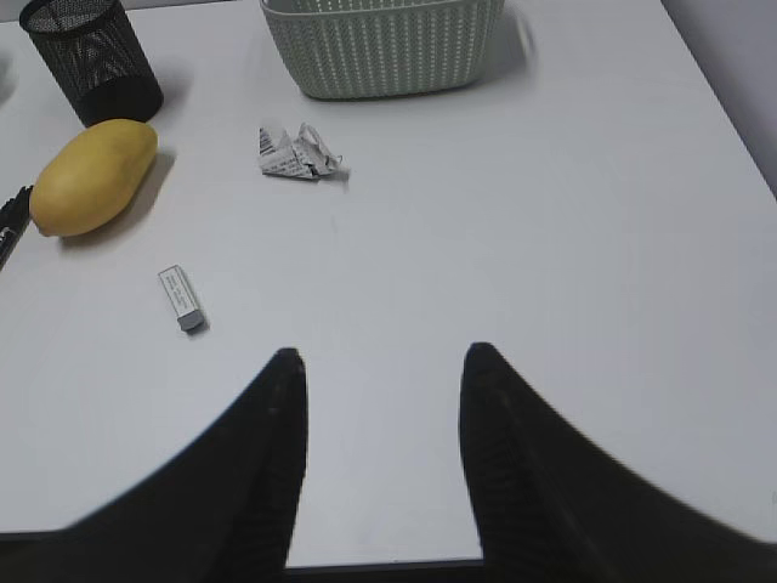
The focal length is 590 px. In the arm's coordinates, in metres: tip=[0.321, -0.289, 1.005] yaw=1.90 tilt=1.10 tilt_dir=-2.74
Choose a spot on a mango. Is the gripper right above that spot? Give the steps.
Mango: pixel (95, 175)
Spot straight below the gripper: below the image
Error right in the image ≈ -0.219 m
Error up in the image ≈ 0.261 m
Image right, in the arm's axes = (cos(yaw), sin(yaw)) = (cos(1.90), sin(1.90)) = (-0.323, 0.946)
Image up, in the arm's axes = (-sin(yaw), cos(yaw)) = (-0.946, -0.323)
Move = error right × image right + error up × image up = -0.219 × (-0.323, 0.946) + 0.261 × (-0.946, -0.323) = (-0.176, -0.291) m
Target = tip + move = (0.321, -0.289) + (-0.176, -0.291) = (0.145, -0.580) m
Length of the move = √((-0.176)² + (-0.291)²) = 0.340 m
Lined up (within 0.02 m)? 0.340 ≥ 0.02, so no
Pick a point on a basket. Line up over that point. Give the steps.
Basket: pixel (383, 47)
Spot straight below the gripper: below the image
Error right in the image ≈ -0.015 m
Error up in the image ≈ 0.369 m
Image right, in the arm's axes = (cos(yaw), sin(yaw)) = (cos(1.90), sin(1.90)) = (-0.323, 0.946)
Image up, in the arm's axes = (-sin(yaw), cos(yaw)) = (-0.946, -0.323)
Move = error right × image right + error up × image up = -0.015 × (-0.323, 0.946) + 0.369 × (-0.946, -0.323) = (-0.344, -0.133) m
Target = tip + move = (0.321, -0.289) + (-0.344, -0.133) = (-0.023, -0.422) m
Length of the move = √((-0.344)² + (-0.133)²) = 0.369 m
Lined up before the move (within 0.02 m)? 0.369 ≥ 0.02, so no
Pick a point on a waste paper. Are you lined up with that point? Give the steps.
Waste paper: pixel (298, 154)
Spot straight below the gripper: below the image
Error right in the image ≈ -0.089 m
Error up in the image ≈ 0.312 m
Image right, in the arm's axes = (cos(yaw), sin(yaw)) = (cos(1.90), sin(1.90)) = (-0.323, 0.946)
Image up, in the arm's axes = (-sin(yaw), cos(yaw)) = (-0.946, -0.323)
Move = error right × image right + error up × image up = -0.089 × (-0.323, 0.946) + 0.312 × (-0.946, -0.323) = (-0.266, -0.185) m
Target = tip + move = (0.321, -0.289) + (-0.266, -0.185) = (0.055, -0.474) m
Length of the move = √((-0.266)² + (-0.185)²) = 0.324 m
Lined up (within 0.02 m)? 0.324 ≥ 0.02, so no
